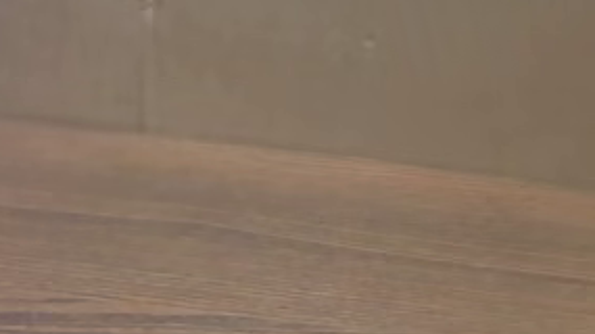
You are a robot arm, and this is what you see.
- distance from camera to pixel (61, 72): 63.8 centimeters.
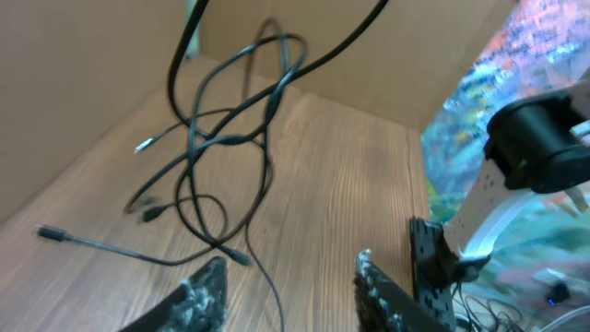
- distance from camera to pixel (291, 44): 92.2 centimeters.
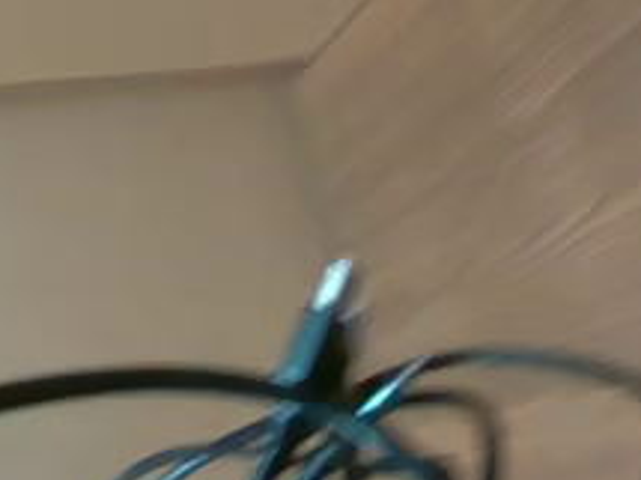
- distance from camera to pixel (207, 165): 100.2 centimeters.
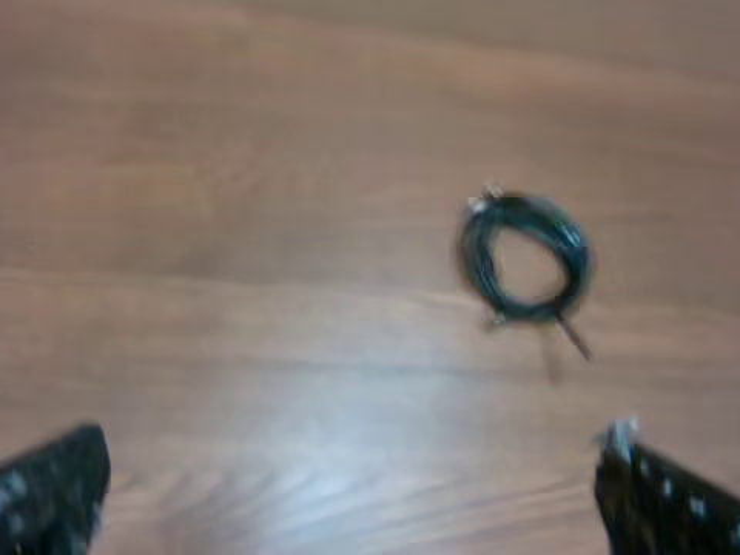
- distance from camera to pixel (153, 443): 37.9 centimeters.
